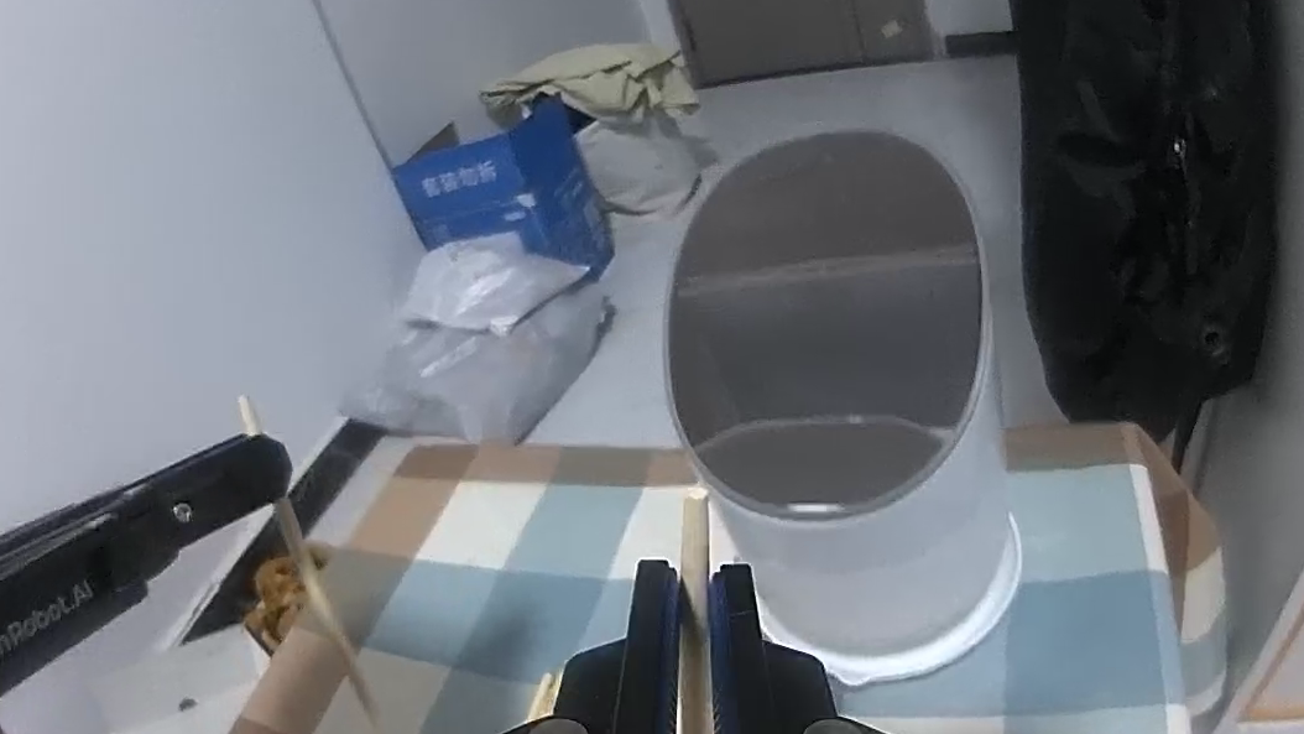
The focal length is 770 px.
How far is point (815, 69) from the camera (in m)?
2.351
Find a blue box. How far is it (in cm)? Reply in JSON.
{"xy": [523, 181], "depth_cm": 130.3}
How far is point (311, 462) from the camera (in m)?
1.161
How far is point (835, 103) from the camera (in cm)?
204.0
